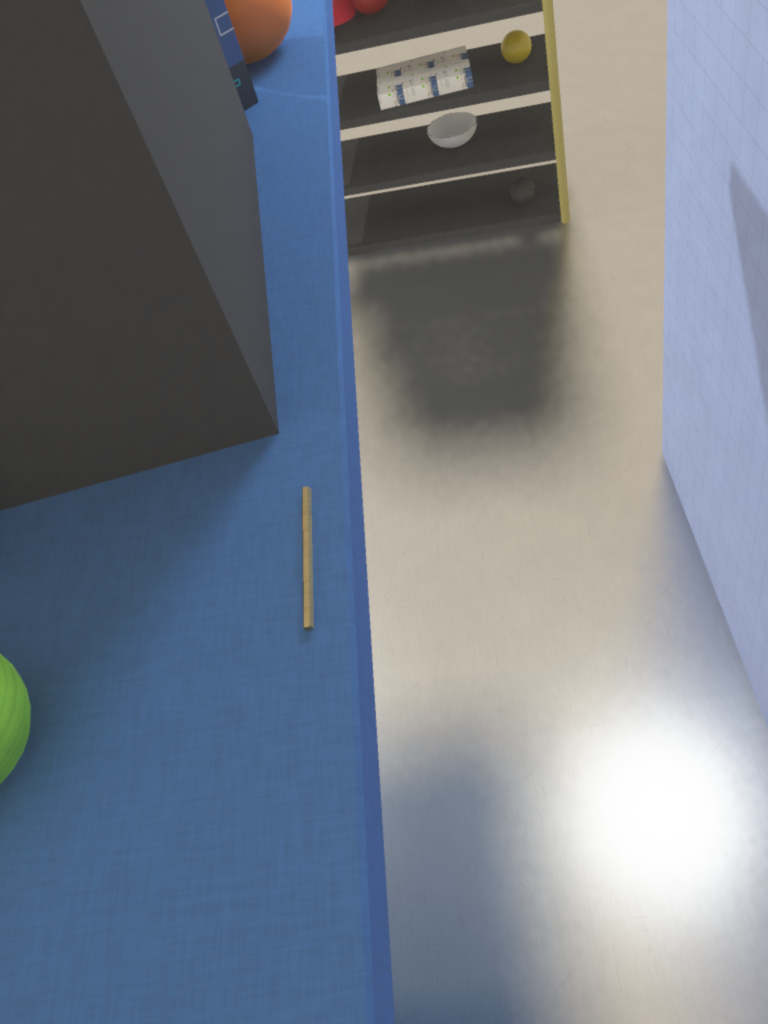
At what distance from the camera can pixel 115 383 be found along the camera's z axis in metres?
0.36

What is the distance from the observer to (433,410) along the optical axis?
170.4 cm

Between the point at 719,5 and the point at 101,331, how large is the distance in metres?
0.74

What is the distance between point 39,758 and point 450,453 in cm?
134.9

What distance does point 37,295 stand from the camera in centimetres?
32.2

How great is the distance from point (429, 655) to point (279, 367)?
3.241 feet

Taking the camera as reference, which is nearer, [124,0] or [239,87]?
[124,0]

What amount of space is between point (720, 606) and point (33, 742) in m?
1.16

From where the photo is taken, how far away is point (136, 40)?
31.3 centimetres

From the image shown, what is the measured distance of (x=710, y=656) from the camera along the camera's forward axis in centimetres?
124.6

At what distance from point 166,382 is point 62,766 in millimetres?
155

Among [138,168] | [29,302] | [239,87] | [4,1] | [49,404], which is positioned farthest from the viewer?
[239,87]

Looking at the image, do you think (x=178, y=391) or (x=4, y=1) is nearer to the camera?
(x=4, y=1)

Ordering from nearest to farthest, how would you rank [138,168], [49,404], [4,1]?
[4,1]
[138,168]
[49,404]

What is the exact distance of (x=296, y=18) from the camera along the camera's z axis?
706 mm

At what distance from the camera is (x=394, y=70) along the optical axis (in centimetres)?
189.7

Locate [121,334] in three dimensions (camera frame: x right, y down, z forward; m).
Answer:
(-0.103, -0.069, 0.339)

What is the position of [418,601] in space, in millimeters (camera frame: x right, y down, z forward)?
(57, 147, 1424)

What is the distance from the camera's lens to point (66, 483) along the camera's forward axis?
39.3 cm

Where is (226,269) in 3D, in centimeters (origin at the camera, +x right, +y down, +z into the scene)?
(-6.7, -10.3, 36.8)

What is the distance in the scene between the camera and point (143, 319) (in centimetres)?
33.6

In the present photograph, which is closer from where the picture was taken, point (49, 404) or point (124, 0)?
point (124, 0)

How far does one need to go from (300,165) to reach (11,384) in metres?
0.27
